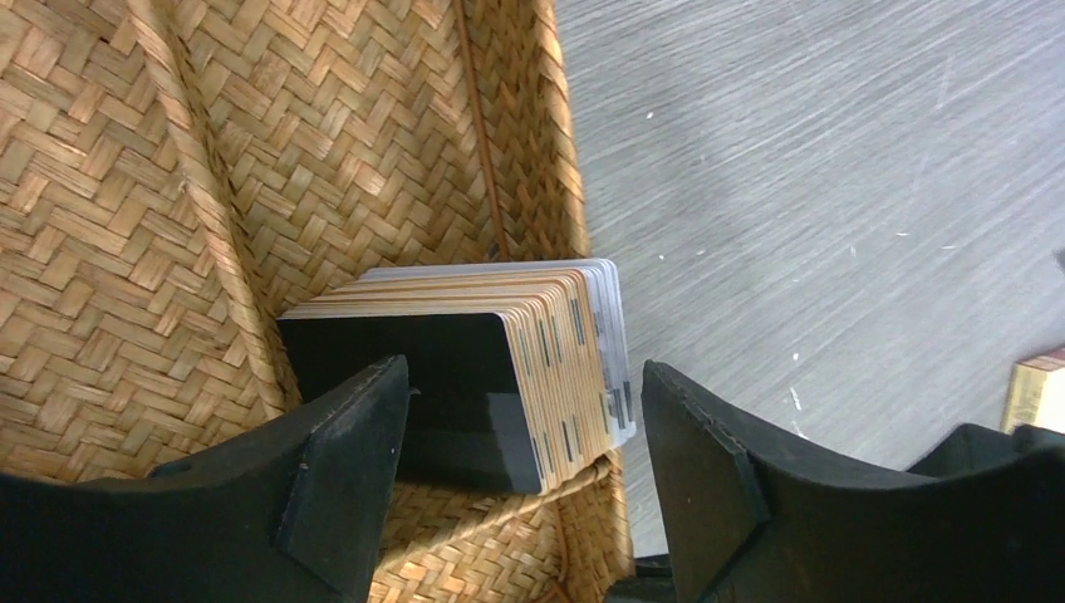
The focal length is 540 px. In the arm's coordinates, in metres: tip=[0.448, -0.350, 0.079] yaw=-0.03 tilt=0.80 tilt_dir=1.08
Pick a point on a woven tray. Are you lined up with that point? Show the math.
Woven tray: pixel (260, 147)
Going straight down, the gripper lands at: (520, 369)
Offset right in the image ≈ -0.061 m
Offset up in the image ≈ 0.061 m
Image right, in the arm's axes = (cos(yaw), sin(yaw)) = (cos(-0.03), sin(-0.03)) = (1.000, -0.030)
Image up, in the arm's axes = (-sin(yaw), cos(yaw)) = (0.030, 1.000)
Move = offset right · image right + offset up · image up = -0.061 · (1.000, -0.030) + 0.061 · (0.030, 1.000) = (-0.059, 0.063) m
New position = tip + move = (0.448, -0.350) + (-0.059, 0.063) = (0.389, -0.287) m
Length of the move = √((-0.059)² + 0.063²) = 0.086 m
Lined up (within 0.02 m)? 0.086 ≥ 0.02, so no
